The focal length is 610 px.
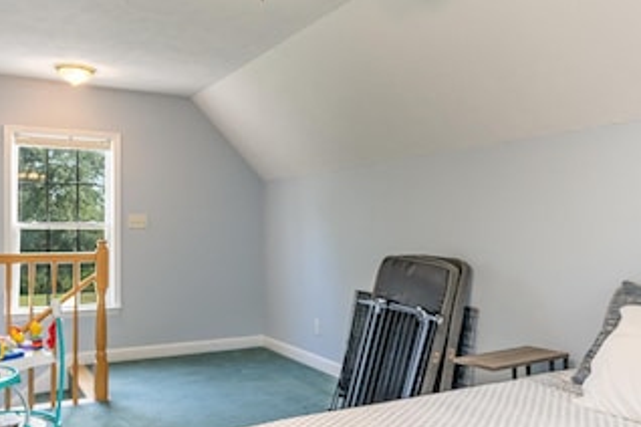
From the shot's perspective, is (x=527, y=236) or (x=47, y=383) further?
(x=47, y=383)

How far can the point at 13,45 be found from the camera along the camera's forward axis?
4248 mm

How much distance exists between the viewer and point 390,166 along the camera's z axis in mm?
4395

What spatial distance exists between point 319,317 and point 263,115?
69.4 inches

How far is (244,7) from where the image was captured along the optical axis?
342 cm

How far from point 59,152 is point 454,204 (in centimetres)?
356

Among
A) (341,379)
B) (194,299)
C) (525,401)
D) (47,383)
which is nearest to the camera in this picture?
(525,401)

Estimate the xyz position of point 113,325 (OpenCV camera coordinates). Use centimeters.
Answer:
(-180, 100, 552)

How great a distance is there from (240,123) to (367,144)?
1.56 m

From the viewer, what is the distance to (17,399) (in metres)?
4.75

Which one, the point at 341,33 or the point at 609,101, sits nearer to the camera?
the point at 609,101

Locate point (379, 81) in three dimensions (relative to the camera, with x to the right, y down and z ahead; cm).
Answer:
(37, -80, 368)

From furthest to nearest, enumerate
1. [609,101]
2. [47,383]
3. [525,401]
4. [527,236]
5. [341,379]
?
[47,383] → [341,379] → [527,236] → [609,101] → [525,401]

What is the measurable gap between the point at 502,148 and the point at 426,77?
0.60m

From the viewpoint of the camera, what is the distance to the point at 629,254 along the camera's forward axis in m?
2.68

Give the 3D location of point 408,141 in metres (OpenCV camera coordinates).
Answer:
(0.60, -0.48, 4.05)

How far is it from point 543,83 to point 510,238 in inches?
35.7

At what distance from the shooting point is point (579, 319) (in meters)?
2.93

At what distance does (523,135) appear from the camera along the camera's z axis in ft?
10.8

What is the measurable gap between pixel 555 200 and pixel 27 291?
4384 mm

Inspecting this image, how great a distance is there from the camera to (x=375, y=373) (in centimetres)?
376

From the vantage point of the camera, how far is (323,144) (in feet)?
15.7

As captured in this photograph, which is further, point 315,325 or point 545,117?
point 315,325
